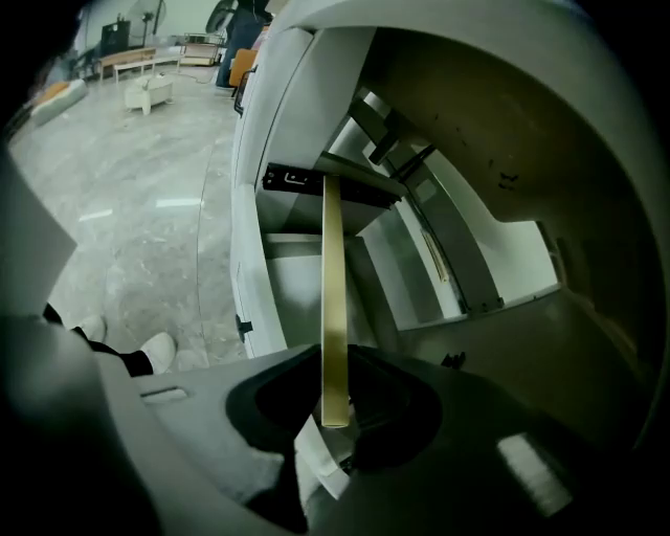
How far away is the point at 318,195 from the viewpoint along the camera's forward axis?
18.7 centimetres

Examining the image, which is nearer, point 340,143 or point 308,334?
point 308,334

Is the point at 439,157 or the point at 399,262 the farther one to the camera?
the point at 399,262

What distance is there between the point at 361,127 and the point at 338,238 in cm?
68.6

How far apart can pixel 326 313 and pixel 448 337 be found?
414 mm

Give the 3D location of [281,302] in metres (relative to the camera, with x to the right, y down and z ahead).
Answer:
(-0.087, 0.055, 0.243)

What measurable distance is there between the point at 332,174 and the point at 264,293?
0.490ft

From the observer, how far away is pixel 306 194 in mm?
188

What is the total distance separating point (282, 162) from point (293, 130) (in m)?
0.035

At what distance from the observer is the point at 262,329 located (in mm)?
107

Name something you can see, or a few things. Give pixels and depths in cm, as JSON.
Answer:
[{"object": "thin yellow strip", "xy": [332, 283], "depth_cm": 10.6}]

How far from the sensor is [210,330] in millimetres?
440

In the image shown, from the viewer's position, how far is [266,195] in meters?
0.167

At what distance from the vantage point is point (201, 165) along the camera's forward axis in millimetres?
618

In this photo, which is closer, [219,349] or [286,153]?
[286,153]

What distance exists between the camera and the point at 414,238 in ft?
1.568

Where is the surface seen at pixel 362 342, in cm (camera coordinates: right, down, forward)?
(5.3, 14.7, 29.1)

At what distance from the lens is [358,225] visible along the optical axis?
12.25 inches
